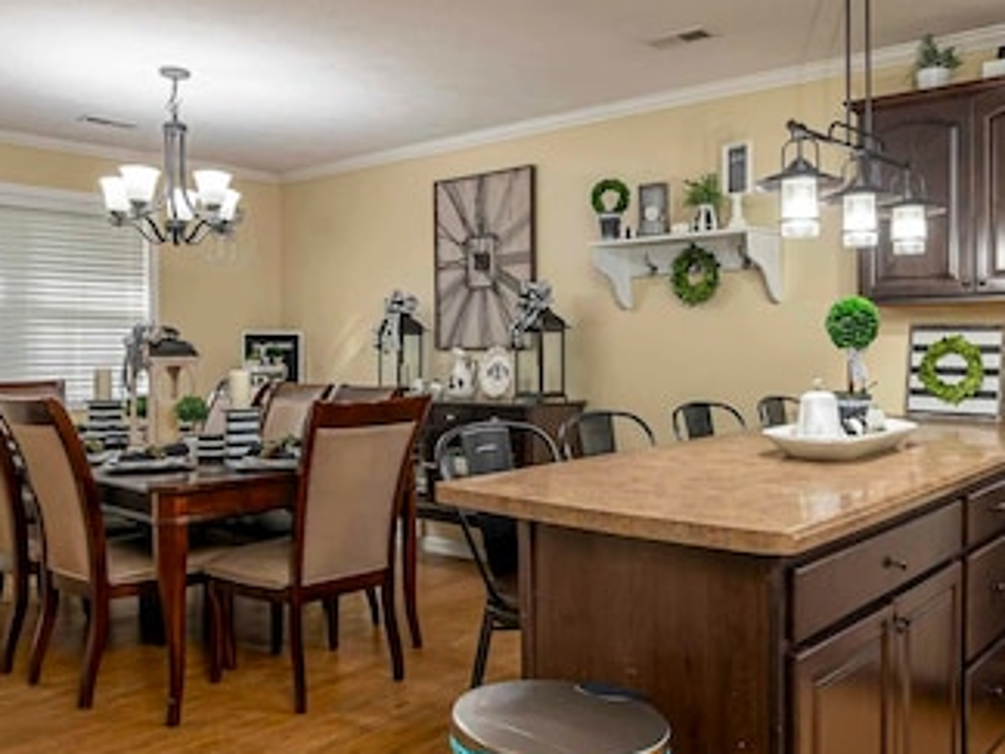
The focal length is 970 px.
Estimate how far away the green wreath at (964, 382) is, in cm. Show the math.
Endpoints: (954, 335), (954, 405)
Actual span: about 28.9 cm
Span in pixels = 405 - 335 = 70 px
Distance from the camera = focal length * actual span / span in pixels = 970 * 28.9 / 70 = 400.5 cm
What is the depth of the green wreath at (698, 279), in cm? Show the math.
Endpoints: (691, 243), (691, 307)
Actual span: about 31.7 cm
Span in pixels = 307 - 243 = 64 px
Distance from the camera = focal length * actual span / span in pixels = 970 * 31.7 / 64 = 480.5 cm
